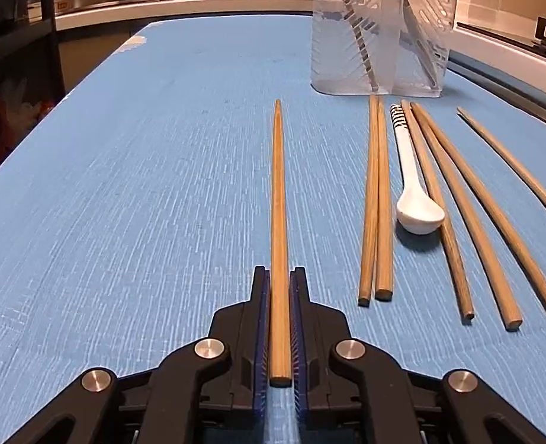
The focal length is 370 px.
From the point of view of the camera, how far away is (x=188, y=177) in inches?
7.89

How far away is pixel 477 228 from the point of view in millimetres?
157

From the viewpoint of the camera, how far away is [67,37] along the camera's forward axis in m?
0.780

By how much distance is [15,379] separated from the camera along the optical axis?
0.092 metres

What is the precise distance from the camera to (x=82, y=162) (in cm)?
21.2

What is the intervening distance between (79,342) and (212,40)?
0.539 m

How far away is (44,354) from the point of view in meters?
0.103

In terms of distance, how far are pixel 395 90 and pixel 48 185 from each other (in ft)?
1.038

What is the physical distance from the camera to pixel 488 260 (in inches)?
5.51

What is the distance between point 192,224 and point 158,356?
7.1cm

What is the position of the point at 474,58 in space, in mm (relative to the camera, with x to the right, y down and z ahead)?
(315, -248, 464)

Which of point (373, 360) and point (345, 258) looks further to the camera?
point (345, 258)

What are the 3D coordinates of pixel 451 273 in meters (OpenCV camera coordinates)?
(0.076, 0.023, 0.141)

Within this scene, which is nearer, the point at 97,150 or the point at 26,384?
the point at 26,384

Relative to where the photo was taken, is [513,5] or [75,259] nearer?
[75,259]

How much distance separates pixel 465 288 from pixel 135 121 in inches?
9.90

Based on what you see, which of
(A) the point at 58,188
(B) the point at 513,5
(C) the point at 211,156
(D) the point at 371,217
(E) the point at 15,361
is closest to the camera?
(E) the point at 15,361

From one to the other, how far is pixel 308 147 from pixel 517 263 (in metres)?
0.146

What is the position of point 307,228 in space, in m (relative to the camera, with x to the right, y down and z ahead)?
(0.015, 0.003, 0.166)

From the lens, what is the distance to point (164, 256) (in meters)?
0.148

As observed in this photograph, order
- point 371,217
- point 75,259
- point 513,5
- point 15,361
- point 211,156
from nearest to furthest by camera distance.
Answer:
point 15,361 → point 75,259 → point 371,217 → point 211,156 → point 513,5

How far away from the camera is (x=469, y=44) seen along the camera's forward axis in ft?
1.524

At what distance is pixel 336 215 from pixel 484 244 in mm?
73
